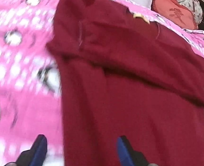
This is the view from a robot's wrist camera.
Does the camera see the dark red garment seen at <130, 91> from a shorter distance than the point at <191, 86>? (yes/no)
yes
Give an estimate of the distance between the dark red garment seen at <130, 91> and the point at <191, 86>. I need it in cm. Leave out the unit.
16.2
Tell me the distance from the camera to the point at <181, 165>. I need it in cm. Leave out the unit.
18.8
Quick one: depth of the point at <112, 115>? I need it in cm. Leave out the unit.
20.7
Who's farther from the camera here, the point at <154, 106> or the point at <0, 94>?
point at <154, 106>
